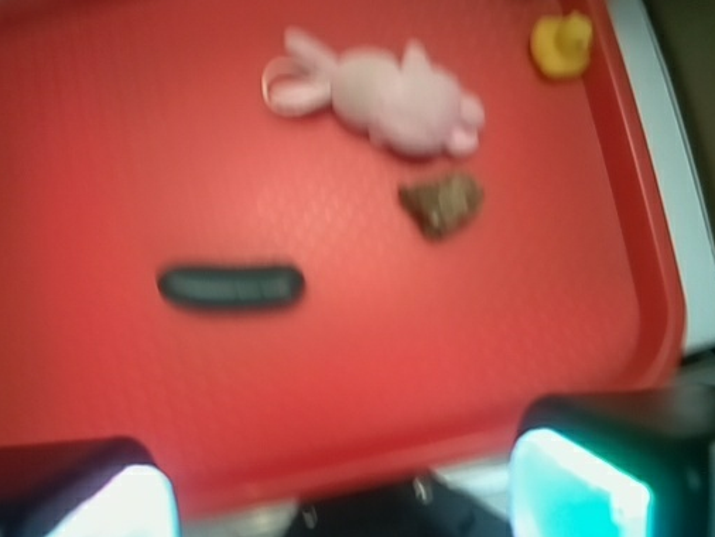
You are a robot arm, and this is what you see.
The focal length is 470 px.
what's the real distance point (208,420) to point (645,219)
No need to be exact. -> ~0.26 m.
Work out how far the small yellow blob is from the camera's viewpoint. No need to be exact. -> ~0.25 m.
